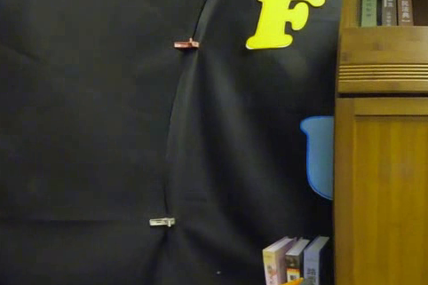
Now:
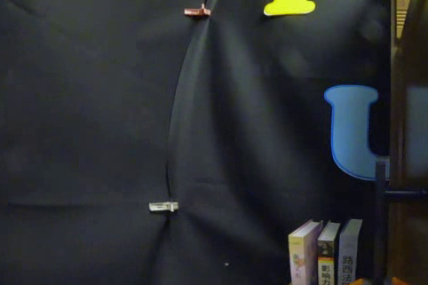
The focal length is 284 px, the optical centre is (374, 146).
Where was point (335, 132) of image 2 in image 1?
[310, 159]
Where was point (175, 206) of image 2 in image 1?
[172, 221]
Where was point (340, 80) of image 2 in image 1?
[315, 110]
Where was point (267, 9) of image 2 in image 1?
[249, 43]
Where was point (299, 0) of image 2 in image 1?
[278, 34]
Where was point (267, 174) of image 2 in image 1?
[251, 194]
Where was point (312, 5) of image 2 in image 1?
[289, 39]
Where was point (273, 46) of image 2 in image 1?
[256, 77]
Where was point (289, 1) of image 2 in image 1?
[269, 35]
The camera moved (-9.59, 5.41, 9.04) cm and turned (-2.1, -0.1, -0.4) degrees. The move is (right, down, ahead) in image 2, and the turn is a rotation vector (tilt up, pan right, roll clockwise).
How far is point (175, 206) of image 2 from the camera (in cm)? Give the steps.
Match in image 1: (172, 221)
Lens distortion: too large to triangulate
Depth by eye ≈ 67.7 cm
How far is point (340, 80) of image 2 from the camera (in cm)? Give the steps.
Match in image 1: (315, 110)
Lens distortion: too large to triangulate
Depth by eye ≈ 83.3 cm
